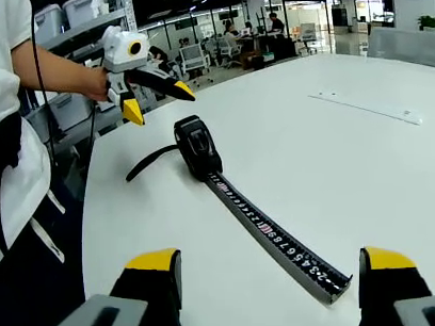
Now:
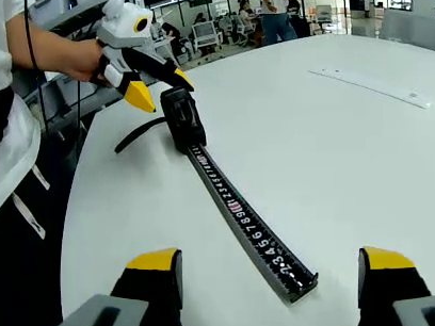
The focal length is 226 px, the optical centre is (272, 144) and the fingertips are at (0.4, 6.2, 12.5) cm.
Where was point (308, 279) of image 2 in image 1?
[343, 282]
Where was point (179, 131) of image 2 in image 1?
[196, 159]
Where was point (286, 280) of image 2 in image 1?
[324, 285]
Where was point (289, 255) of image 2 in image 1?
[323, 264]
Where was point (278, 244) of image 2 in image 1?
[312, 256]
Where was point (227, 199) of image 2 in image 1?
[256, 222]
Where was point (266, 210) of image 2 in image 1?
[293, 228]
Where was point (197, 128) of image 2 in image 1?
[213, 156]
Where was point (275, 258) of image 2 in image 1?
[311, 268]
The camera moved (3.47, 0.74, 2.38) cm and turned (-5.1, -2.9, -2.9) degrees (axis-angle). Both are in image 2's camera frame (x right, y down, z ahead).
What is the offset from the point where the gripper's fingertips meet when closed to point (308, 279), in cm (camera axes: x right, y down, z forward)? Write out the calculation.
In image 1: (343, 282)
Lens distortion: too large to triangulate
Depth ≈ 13.2 cm
Right of the camera ≈ 2.4 cm
Down from the camera ≈ 9.2 cm
From the fingertips = (right, down, depth) − fingertips = (2.4, 9.2, 13.2) − (0.4, 6.2, 12.5) = (2.0, 3.0, 0.7) cm
If I closed now, would that point be between the fingertips? no
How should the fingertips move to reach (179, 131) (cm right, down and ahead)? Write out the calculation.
In image 1: (196, 159)
Lens distortion: too large to triangulate
Depth ≈ 28.6 cm
Right of the camera ≈ -12.5 cm
Down from the camera ≈ -1.7 cm
From the fingertips = (right, down, depth) − fingertips = (-12.5, -1.7, 28.6) − (0.4, 6.2, 12.5) = (-12.9, -7.9, 16.1) cm
If I closed now, would that point be between the fingertips? no
